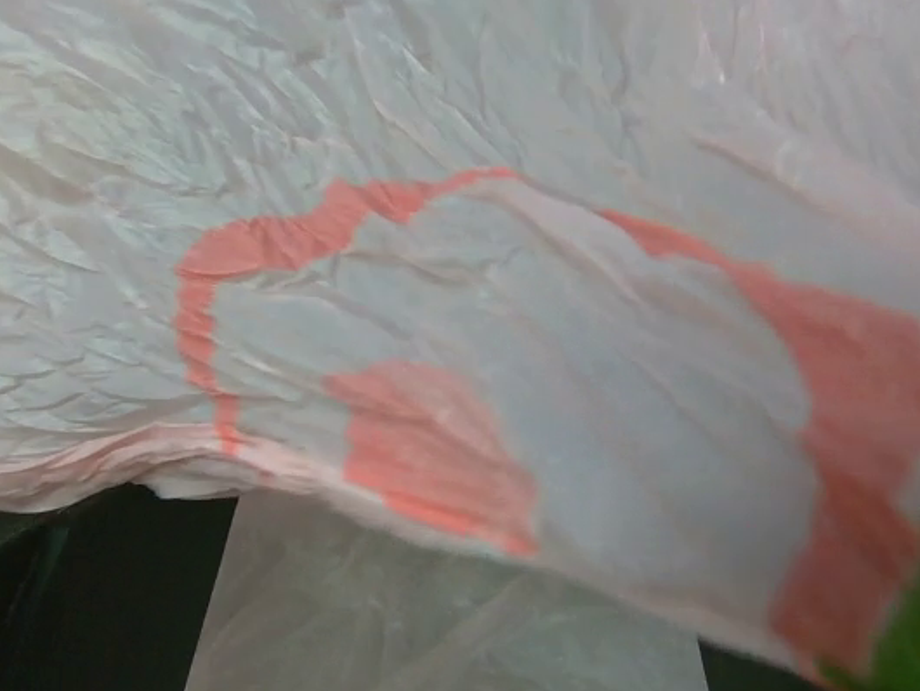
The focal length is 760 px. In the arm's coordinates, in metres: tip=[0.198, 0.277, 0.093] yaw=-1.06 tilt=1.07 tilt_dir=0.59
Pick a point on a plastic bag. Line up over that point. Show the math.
Plastic bag: pixel (620, 245)
Spot straight below the gripper: (483, 438)
Error right in the picture ≈ 0.038 m
Error up in the picture ≈ 0.056 m
Picture right, in the arm's axes = (cos(yaw), sin(yaw)) = (cos(-1.06), sin(-1.06)) = (0.489, -0.872)
Picture up, in the arm's axes = (-sin(yaw), cos(yaw)) = (0.872, 0.489)
Move = error right × picture right + error up × picture up = 0.038 × (0.489, -0.872) + 0.056 × (0.872, 0.489) = (0.067, -0.006) m
Target = tip + move = (0.198, 0.277) + (0.067, -0.006) = (0.265, 0.271) m
Length of the move = √(0.067² + (-0.006)²) = 0.067 m
Lined up before moving (within 0.02 m)? 0.067 ≥ 0.02, so no
